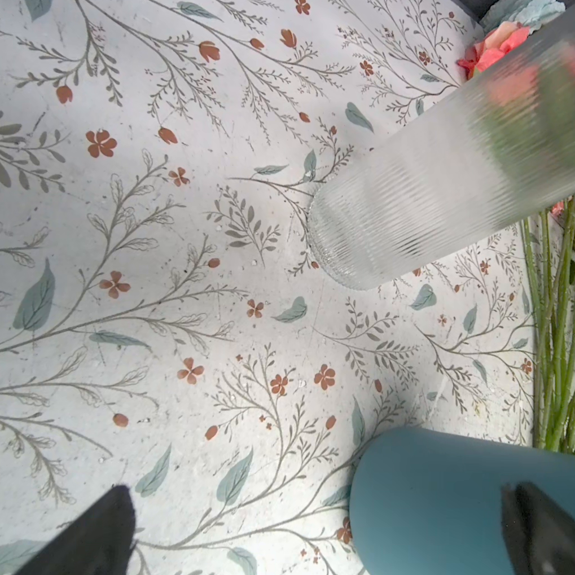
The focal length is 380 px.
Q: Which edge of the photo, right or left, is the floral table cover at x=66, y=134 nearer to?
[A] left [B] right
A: A
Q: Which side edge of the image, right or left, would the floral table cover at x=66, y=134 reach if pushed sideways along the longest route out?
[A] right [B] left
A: A
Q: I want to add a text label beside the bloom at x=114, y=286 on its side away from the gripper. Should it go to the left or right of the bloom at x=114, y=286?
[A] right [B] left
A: B
